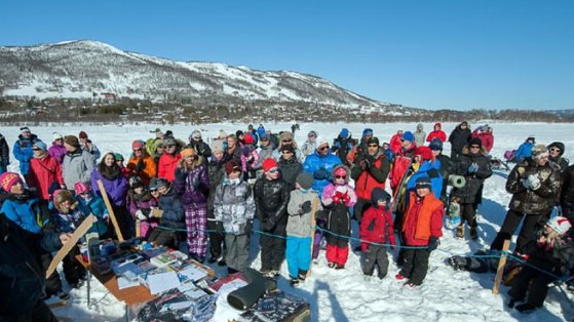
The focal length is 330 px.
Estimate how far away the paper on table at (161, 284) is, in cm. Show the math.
Opposite edges: (147, 286), (178, 276)
True size ≈ 36.5 cm
Size in pixels = √((178 − 147)² + (286 − 276)²) = 33 px
Distance from the camera = focal length × true size / size in pixels = 330 × 36.5 / 33 = 365.0 cm
